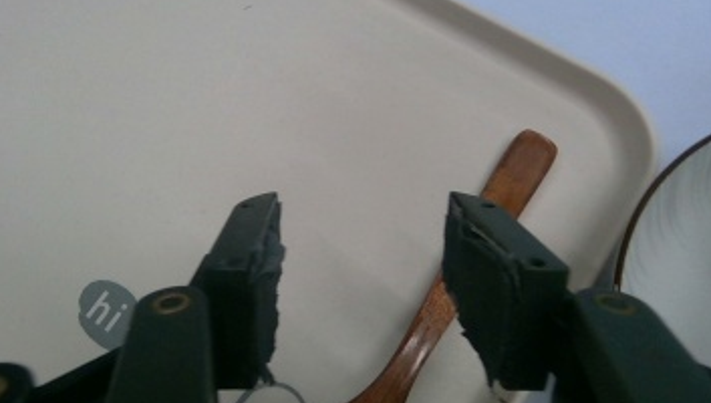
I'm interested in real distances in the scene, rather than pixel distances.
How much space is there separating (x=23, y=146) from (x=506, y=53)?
0.205m

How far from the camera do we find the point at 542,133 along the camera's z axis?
0.175 metres

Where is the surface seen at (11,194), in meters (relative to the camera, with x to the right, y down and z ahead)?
(-0.135, -0.003, 0.162)

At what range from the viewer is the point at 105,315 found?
5.66 inches

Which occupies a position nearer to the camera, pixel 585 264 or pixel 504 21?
pixel 585 264

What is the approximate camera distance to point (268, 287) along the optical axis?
80 mm

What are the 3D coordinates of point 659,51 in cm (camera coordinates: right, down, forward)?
(13.2, -6.5, 19.9)

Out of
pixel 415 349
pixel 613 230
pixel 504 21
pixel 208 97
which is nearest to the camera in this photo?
pixel 415 349

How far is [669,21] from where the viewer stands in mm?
206

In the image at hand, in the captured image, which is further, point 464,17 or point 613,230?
point 464,17

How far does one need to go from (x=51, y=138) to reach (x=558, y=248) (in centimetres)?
20.1

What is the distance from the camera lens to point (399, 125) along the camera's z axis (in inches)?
6.95

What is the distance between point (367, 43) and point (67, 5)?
0.489ft

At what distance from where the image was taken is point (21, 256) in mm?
152

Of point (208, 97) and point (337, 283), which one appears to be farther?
point (208, 97)

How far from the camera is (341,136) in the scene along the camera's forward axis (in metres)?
0.174

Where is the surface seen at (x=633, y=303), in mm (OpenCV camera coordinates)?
(43, 16, 70)

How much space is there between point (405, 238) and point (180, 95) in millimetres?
112

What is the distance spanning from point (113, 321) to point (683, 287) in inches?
7.30

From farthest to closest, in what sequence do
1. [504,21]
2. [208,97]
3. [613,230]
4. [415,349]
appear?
[504,21] > [208,97] > [613,230] > [415,349]

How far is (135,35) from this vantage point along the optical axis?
7.73 inches

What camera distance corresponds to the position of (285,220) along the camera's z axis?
0.159 meters

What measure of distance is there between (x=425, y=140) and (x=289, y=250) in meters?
0.069
